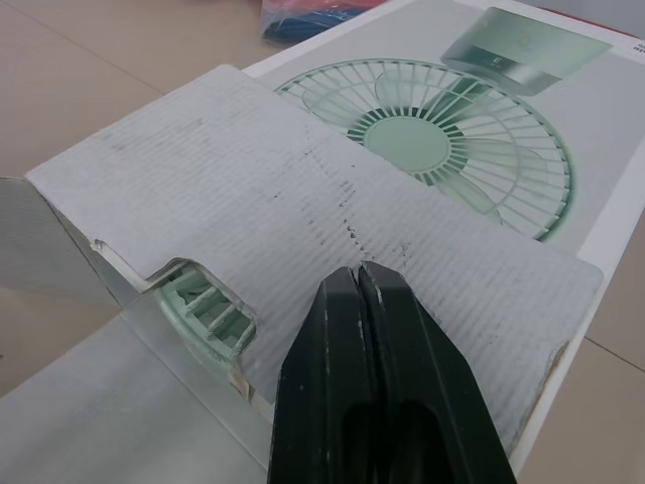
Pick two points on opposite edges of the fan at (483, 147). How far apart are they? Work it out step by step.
Physical size ≈ 10.7 cm
Endpoints: (330, 65), (569, 193)
Apparent size = √((569 - 330)² + (193 - 65)²) = 271 px
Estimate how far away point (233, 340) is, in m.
0.100
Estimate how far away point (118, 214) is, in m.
0.113
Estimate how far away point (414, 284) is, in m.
0.102
